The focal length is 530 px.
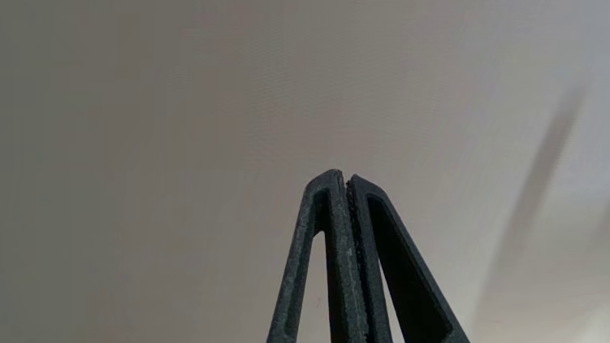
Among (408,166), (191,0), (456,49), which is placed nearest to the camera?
(191,0)

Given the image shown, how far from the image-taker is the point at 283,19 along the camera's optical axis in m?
0.483

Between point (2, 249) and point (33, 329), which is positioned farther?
point (33, 329)

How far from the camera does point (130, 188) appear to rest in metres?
0.571

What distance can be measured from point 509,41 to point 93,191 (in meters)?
0.455

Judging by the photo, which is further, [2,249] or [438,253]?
[438,253]

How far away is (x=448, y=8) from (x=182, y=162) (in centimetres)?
30.3

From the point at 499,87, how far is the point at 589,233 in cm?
28.4

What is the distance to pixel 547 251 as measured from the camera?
706 mm

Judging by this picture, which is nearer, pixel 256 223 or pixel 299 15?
pixel 299 15

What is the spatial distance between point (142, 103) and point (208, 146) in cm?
7.9

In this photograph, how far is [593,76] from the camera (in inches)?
21.77

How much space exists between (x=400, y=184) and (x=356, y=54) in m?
0.171

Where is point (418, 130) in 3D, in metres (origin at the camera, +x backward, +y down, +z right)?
(-0.568, -0.042, 0.121)

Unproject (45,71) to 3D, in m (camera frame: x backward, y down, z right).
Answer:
(-0.486, -0.090, -0.239)

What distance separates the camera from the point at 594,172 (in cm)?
63.1

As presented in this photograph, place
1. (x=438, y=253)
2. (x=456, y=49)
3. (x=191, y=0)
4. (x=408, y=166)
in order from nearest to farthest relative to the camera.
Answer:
(x=191, y=0), (x=456, y=49), (x=408, y=166), (x=438, y=253)

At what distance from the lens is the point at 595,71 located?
1.807 feet

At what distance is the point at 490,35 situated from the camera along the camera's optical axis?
513 millimetres

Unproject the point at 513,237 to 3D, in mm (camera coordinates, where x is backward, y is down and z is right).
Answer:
(-681, 88, 271)

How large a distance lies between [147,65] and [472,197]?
1.297 feet

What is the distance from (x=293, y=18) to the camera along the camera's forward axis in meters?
0.483

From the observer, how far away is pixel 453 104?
554 millimetres
